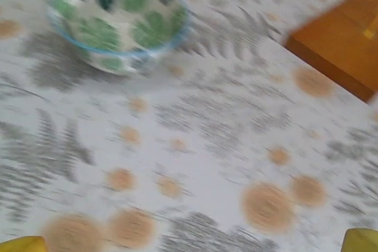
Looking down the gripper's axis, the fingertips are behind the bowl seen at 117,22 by 11.4 in.
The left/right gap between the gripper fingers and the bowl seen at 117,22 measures 3.0 in left.
